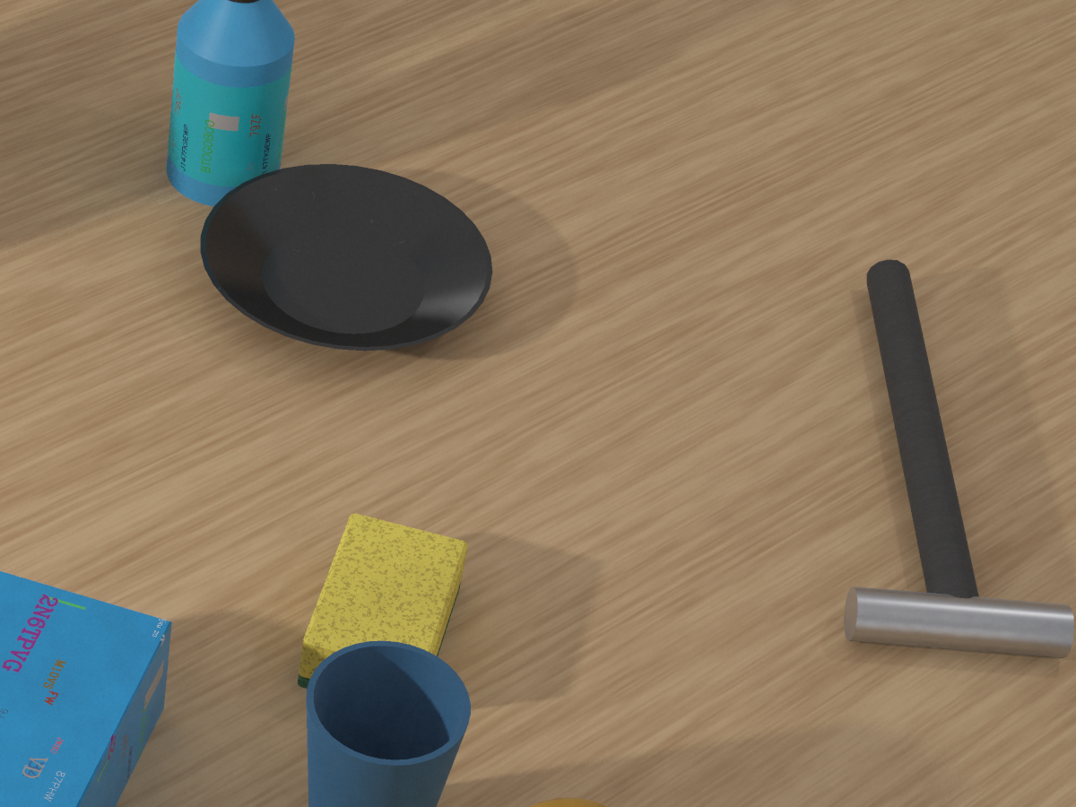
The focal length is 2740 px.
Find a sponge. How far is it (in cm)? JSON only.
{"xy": [385, 590], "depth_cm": 129.0}
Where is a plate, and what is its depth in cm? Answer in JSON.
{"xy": [346, 257], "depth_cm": 151.4}
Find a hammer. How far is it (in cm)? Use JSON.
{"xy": [936, 516], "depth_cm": 140.0}
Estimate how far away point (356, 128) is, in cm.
161.1
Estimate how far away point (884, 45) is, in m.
1.764
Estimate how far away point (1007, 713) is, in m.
1.338
